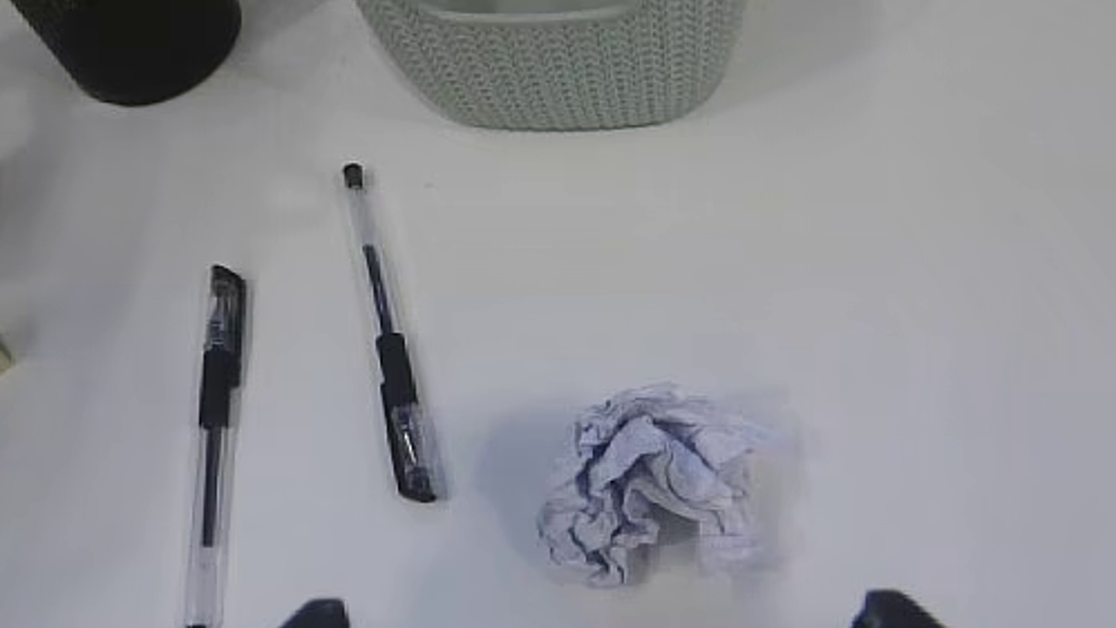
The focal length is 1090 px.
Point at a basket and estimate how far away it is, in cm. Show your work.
Location: (533, 16)
Endpoints: (365, 16), (739, 16)
Span in the image = 739 - 365 = 374 px
Real span: about 13.0 cm
Depth = focal length * real span / span in the image = 1090 * 13.0 / 374 = 37.9 cm
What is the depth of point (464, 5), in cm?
36.4
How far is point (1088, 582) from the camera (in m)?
0.34
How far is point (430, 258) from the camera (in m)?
0.42
